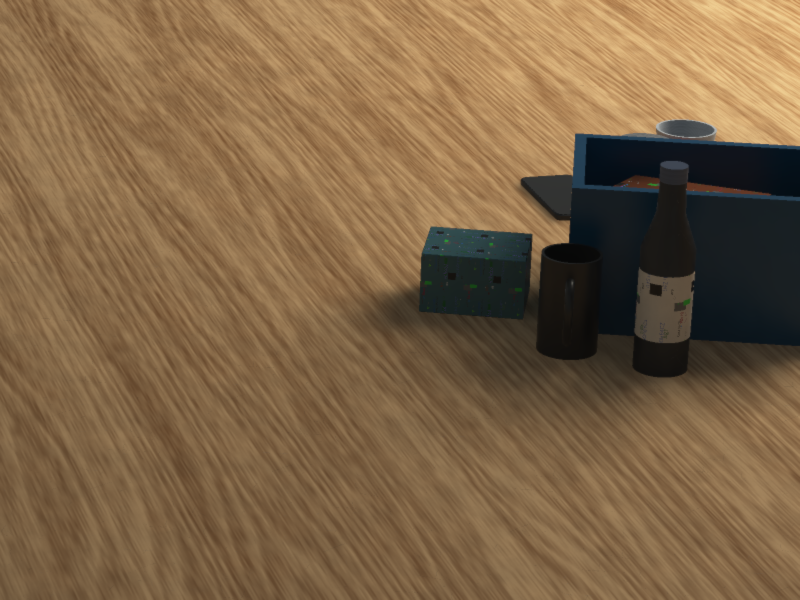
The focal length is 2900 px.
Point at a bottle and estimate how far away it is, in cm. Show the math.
Location: (666, 281)
Edges: (659, 376), (674, 161)
Size in the image = sqrt((674 - 659)**2 + (376 - 161)**2) = 216 px
True size ~ 23.5 cm
Distance from the camera = focal length * true size / size in the image = 2900 * 23.5 / 216 = 315.5 cm
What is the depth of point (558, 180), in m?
3.712
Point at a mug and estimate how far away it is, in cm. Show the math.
Location: (569, 301)
Edges: (566, 359), (572, 243)
Size in the image = sqrt((572 - 566)**2 + (359 - 243)**2) = 116 px
True size ~ 13.0 cm
Distance from the camera = focal length * true size / size in the image = 2900 * 13.0 / 116 = 325.0 cm
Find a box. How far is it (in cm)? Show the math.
Location: (475, 272)
Edges: (421, 268), (529, 276)
Size in the image = sqrt((529 - 421)**2 + (276 - 268)**2) = 108 px
True size ~ 12.2 cm
Distance from the camera = focal length * true size / size in the image = 2900 * 12.2 / 108 = 327.6 cm
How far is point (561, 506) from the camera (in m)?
2.805
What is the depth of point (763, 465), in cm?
291.4
